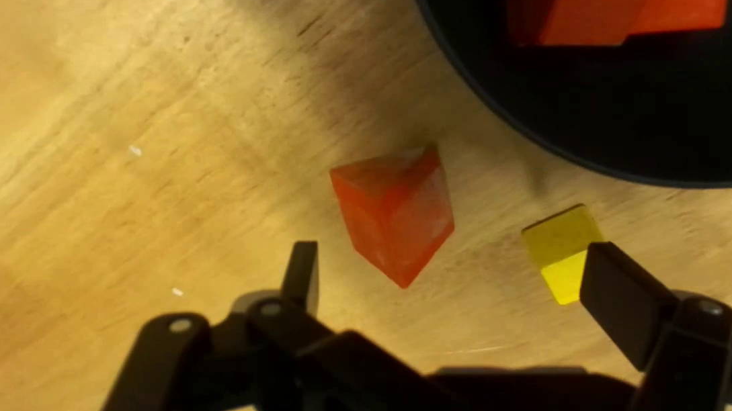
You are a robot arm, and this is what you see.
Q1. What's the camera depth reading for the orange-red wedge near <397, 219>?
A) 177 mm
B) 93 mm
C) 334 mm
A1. A)

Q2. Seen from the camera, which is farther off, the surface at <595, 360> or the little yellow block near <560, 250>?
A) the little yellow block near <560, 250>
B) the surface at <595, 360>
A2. B)

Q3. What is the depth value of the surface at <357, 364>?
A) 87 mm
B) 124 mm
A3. A)

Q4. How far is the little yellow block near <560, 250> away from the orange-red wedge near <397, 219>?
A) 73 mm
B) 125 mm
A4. A)

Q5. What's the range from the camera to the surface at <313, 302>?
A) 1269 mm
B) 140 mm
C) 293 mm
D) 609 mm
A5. B)

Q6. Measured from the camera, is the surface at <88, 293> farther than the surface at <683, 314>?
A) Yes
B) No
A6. A)

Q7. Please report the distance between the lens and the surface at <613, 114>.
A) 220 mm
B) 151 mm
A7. B)

